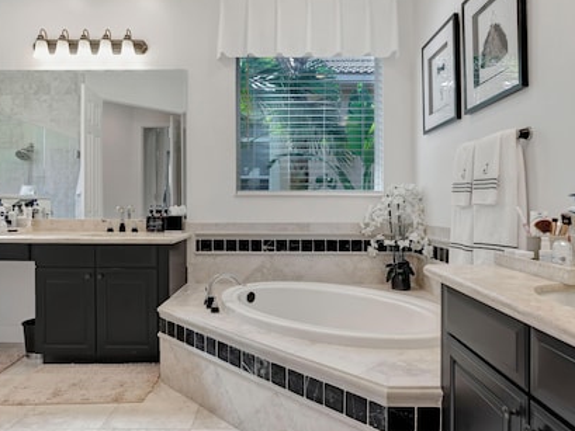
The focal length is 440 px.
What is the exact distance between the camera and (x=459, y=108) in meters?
2.47

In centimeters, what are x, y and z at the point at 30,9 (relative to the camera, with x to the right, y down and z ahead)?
(-191, -153, 317)

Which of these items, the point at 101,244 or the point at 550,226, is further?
the point at 101,244

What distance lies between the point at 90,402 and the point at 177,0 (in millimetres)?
2746

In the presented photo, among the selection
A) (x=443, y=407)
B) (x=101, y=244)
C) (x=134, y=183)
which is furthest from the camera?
(x=134, y=183)

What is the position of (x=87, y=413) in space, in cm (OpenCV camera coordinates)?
(-100, 99, 216)

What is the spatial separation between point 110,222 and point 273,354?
1.93 meters

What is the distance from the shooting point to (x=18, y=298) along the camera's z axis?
3.22 m

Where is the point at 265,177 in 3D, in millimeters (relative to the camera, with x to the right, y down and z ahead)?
(-174, -289, 3326)

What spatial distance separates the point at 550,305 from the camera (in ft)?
3.28

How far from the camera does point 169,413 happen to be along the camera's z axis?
219cm

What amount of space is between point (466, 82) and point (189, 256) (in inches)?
84.7

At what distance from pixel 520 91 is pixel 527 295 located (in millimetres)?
1125

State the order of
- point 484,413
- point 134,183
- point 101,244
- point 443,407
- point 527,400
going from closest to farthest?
point 527,400
point 484,413
point 443,407
point 101,244
point 134,183

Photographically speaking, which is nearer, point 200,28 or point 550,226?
point 550,226

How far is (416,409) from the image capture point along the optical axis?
4.78 feet

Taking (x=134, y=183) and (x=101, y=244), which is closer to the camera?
(x=101, y=244)

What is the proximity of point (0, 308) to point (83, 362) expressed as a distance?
3.20ft

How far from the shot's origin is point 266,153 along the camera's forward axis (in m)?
3.33

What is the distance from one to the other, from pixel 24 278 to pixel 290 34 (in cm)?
268

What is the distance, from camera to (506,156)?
1911 millimetres

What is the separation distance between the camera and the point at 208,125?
326cm

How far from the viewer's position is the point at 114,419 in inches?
83.1
